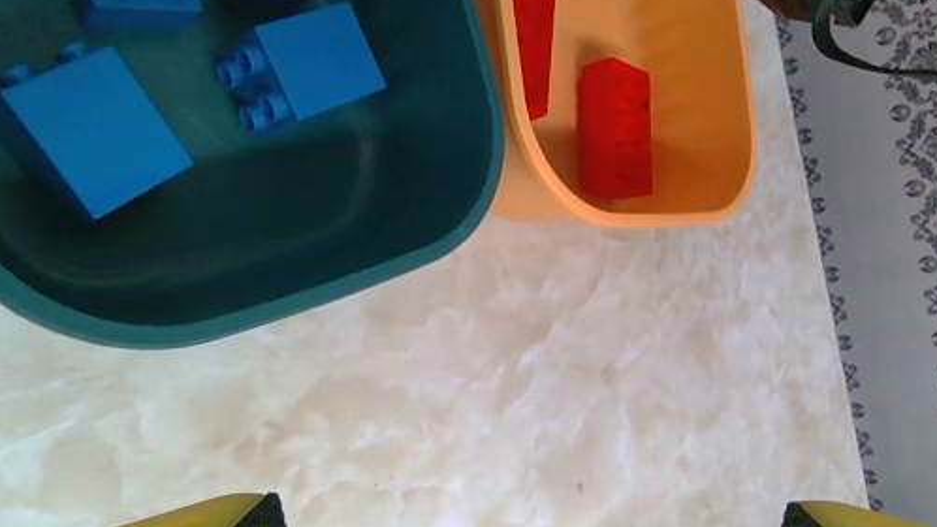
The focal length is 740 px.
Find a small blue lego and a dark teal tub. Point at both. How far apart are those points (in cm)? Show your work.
Small blue lego: at (307, 64), depth ≈ 24.3 cm
Dark teal tub: at (283, 224), depth ≈ 26.4 cm
Offset in the image plane ≈ 5.4 cm
Depth offset = 26.4 − 24.3 = 2.1 cm
Straight-line distance = √(offset in the image plane² + depth offset²) = √(5.4² + 2.1²) = 5.8 cm
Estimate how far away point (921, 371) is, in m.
0.59
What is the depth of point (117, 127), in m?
0.20
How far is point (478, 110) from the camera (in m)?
0.26
